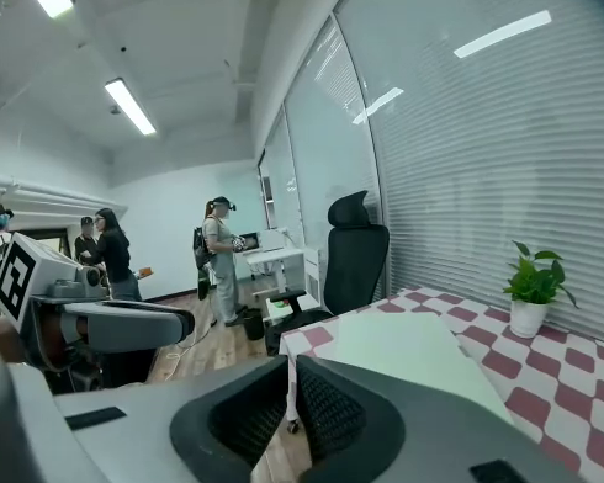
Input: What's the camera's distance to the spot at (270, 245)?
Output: approximately 2.4 metres
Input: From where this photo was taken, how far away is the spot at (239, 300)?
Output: approximately 2.8 metres
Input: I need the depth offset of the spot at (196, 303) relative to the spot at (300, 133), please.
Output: approximately 1.2 metres
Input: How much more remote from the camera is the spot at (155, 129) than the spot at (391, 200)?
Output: approximately 1.4 metres
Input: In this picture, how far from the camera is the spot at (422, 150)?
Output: approximately 0.6 metres
